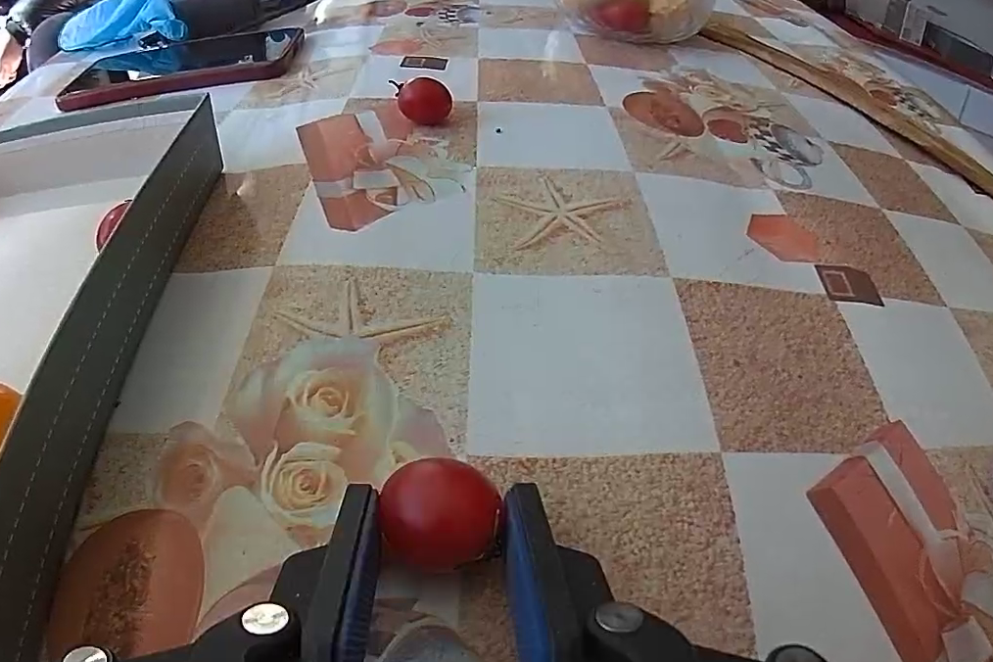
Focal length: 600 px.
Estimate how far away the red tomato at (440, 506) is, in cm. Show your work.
Real size ≈ 2.2 cm
Edges: (440, 457), (440, 571)
Apparent size = 571 - 457 = 114 px
Distance = focal length × real size / apparent size = 600 × 2.2 / 114 = 11.6 cm
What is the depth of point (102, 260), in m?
0.139
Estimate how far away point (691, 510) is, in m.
0.128
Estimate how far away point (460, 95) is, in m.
0.279
